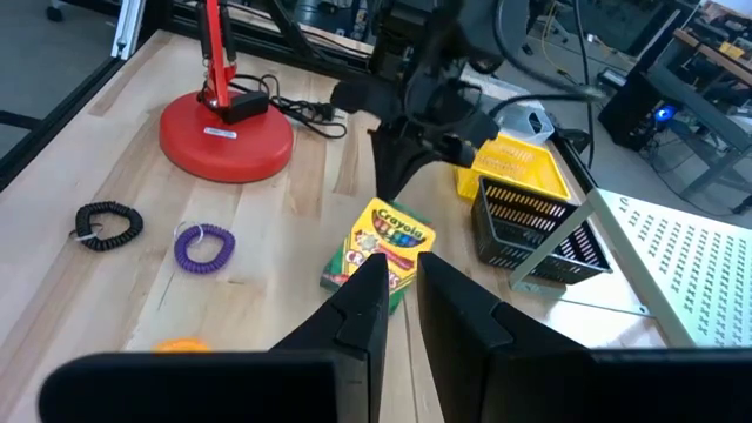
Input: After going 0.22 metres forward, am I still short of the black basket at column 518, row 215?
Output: yes
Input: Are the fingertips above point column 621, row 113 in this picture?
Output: no
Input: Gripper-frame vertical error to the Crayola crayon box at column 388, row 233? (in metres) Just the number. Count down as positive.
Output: 0.095
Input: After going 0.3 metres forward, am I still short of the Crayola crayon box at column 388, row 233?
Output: no
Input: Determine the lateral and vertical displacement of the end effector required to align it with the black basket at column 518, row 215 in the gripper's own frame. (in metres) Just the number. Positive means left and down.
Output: -0.185, 0.136
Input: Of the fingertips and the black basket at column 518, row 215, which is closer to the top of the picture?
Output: the black basket at column 518, row 215
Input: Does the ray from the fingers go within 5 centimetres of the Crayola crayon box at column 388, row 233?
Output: no
